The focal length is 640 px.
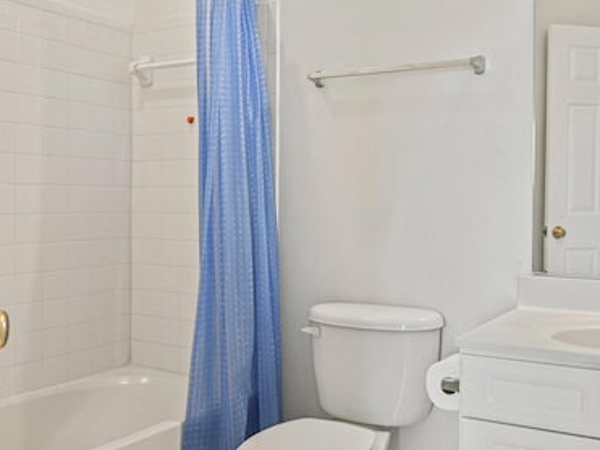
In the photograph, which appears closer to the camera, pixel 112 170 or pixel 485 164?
pixel 485 164

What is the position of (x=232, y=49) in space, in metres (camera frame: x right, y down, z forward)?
(-0.23, -0.61, 2.26)

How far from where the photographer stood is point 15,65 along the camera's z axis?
2422mm

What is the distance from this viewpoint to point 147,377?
2.74 metres

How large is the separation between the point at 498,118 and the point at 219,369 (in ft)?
4.14

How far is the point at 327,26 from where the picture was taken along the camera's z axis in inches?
93.4

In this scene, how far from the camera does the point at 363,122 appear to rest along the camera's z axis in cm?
231

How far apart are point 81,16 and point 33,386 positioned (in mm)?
1419

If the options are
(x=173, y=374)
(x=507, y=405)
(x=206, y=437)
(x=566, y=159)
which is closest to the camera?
(x=507, y=405)

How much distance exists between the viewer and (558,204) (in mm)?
1935

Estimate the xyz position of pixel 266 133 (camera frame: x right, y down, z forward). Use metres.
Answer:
(-0.12, -0.33, 2.37)

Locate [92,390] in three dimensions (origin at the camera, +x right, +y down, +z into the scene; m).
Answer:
(-0.80, 0.64, 2.67)

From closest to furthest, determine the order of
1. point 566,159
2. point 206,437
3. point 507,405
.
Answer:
1. point 507,405
2. point 566,159
3. point 206,437

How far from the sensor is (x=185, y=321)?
2759mm

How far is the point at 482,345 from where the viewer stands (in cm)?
157

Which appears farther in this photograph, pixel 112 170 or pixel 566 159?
pixel 112 170

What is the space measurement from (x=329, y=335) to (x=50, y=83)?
1.41 metres

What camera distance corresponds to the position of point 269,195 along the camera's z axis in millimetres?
2377

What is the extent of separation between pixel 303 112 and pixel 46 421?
147cm

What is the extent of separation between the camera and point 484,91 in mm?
2053

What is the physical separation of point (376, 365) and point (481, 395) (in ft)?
1.92

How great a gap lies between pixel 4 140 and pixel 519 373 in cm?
191
